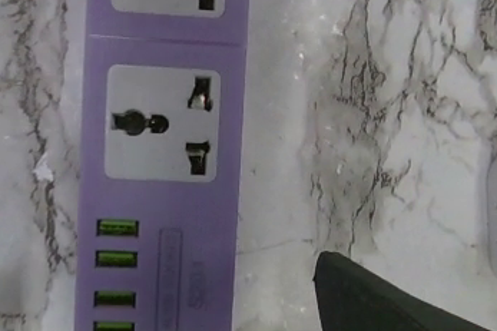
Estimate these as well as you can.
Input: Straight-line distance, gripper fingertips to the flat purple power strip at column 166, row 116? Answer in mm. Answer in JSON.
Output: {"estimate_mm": 47}
